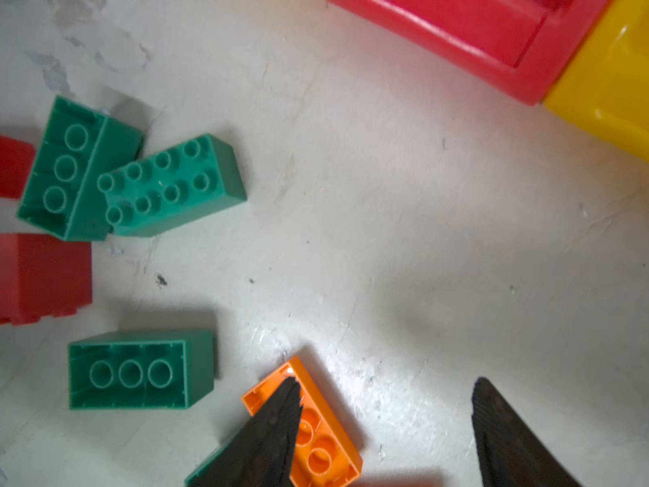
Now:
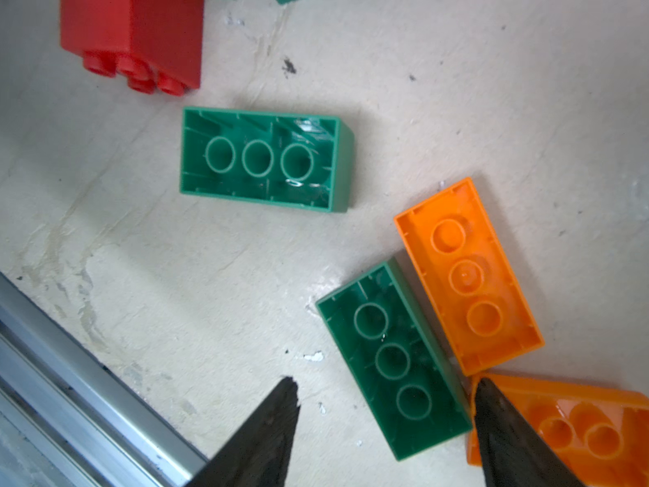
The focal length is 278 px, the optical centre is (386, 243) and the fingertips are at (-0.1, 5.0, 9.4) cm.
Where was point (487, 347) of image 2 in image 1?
[323, 483]
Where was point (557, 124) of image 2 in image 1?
[354, 302]
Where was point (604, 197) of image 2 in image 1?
[395, 348]
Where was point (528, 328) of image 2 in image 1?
[348, 465]
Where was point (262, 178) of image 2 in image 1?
[135, 388]
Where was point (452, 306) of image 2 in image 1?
[294, 457]
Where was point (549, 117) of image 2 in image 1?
[349, 297]
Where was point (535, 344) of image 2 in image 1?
[354, 476]
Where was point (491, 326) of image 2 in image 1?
[324, 466]
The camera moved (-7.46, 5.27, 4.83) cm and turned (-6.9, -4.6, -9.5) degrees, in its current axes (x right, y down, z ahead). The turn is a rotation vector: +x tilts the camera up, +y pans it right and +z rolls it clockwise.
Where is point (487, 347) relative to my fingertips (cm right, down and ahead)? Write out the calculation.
Match in image 1: (323, 483)
Lens distortion: small
With the camera's turn undone = (323, 483) rotated by (6.9, 4.6, 9.5) degrees = (318, 416)
Shift in x = 318 - 487 = -169 px
Pixels from centre = 318 - 386 = -68 px
Depth = (focal length * move right - pixels from centre * move ahead) / shift = (278 * (-7.46) - (-68) * 4.83) / (-169) = (-2073.88 - (-328.44)) / (-169) = -1745.44 / (-169) = 10.3 cm
Right of the camera ~ 3.7 cm
Down from the camera ~ 3.6 cm
Offset = (right, down, depth) - fingertips = (3.7, 3.6, 10.3) - (-0.1, 5.0, 9.4) = (3.8, -1.4, 0.9) cm
Between the fingers? maybe
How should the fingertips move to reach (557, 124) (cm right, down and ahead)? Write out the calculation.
Match in image 1: (354, 302)
Lens distortion: small
With the camera's turn undone = (354, 302) rotated by (6.9, 4.6, 9.5) degrees = (370, 263)
Shift in x = 370 - 557 = -187 px
Pixels from centre = 370 - 386 = -16 px
Depth = (focal length * move right - pixels from centre * move ahead) / shift = (278 * (-7.46) - (-16) * 4.83) / (-187) = (-2073.88 - (-77.28)) / (-187) = -1996.6 / (-187) = 10.7 cm
Right of the camera ~ 6.6 cm
Down from the camera ~ -4.2 cm
Offset = (right, down, depth) - fingertips = (6.6, -4.2, 10.7) - (-0.1, 5.0, 9.4) = (6.7, -9.2, 1.3) cm
Between the fingers? no
